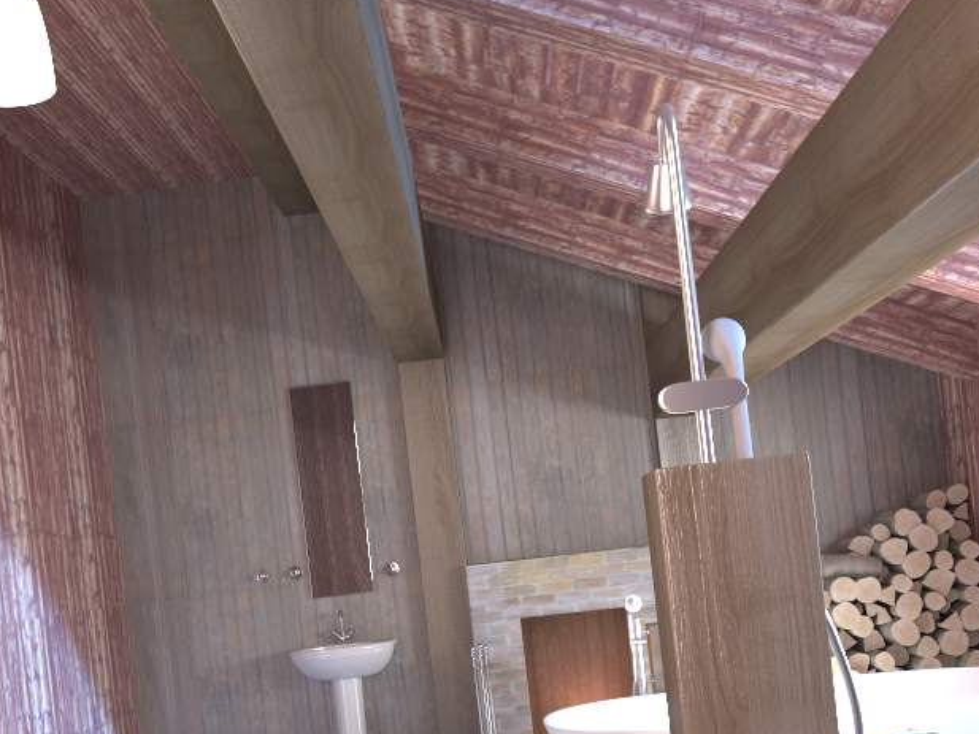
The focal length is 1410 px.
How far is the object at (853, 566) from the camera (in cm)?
730.2
